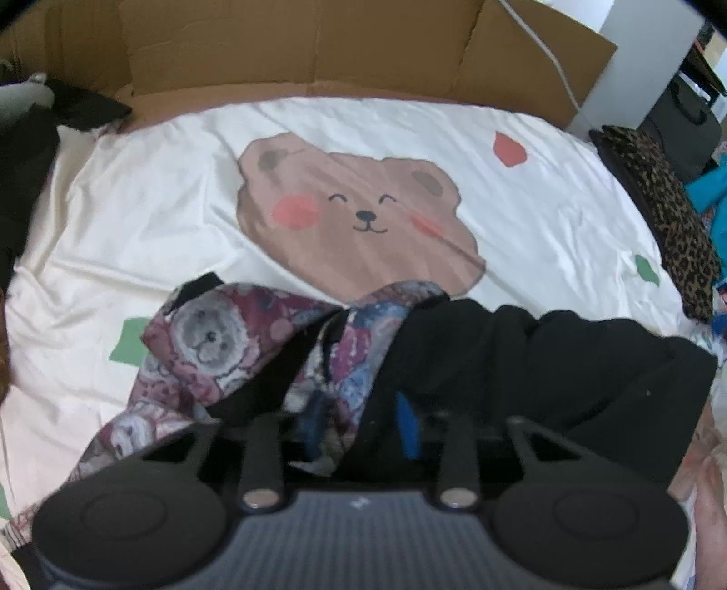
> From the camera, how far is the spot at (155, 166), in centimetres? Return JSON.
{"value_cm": 25.9}
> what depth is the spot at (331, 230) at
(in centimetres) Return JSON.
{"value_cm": 25.6}
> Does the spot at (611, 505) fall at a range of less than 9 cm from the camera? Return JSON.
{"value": true}
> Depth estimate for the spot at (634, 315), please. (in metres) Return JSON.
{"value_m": 0.282}
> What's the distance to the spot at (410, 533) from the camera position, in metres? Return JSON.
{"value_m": 0.050}
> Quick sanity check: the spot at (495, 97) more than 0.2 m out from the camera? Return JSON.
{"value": true}
